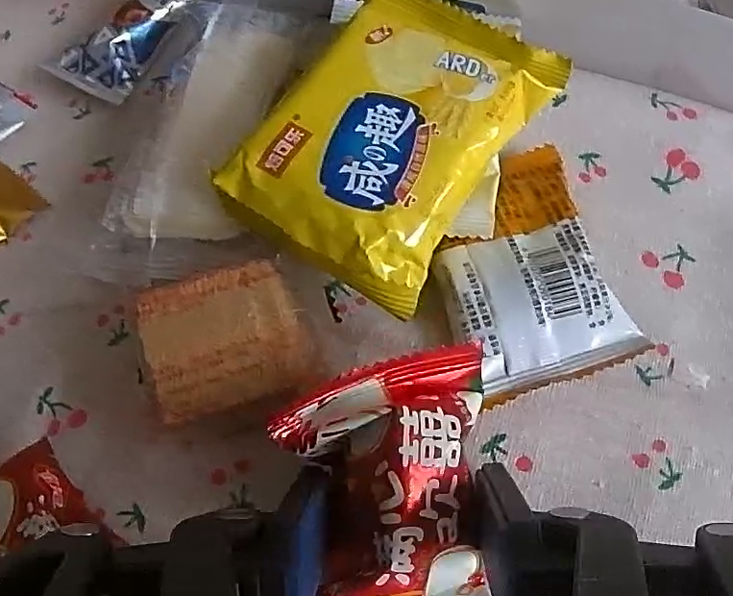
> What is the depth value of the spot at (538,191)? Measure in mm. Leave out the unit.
197
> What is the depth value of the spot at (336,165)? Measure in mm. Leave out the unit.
174
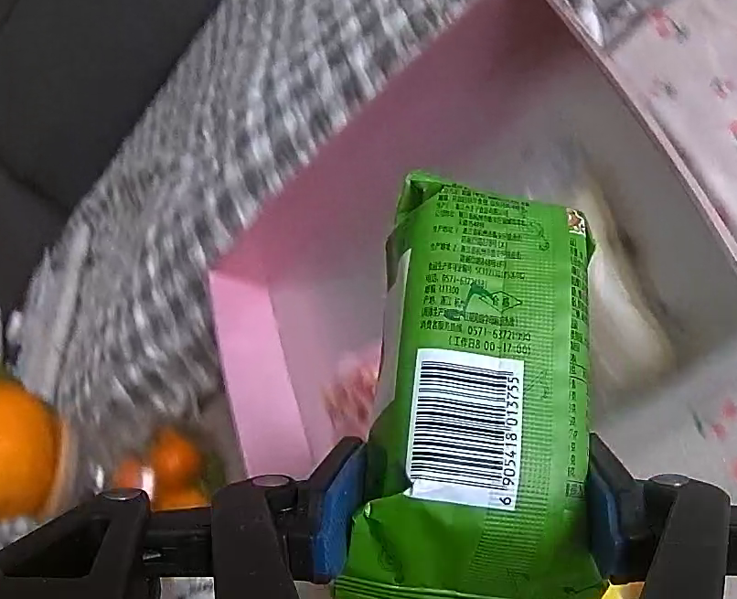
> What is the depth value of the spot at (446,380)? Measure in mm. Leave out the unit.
125
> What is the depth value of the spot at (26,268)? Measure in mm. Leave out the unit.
1103
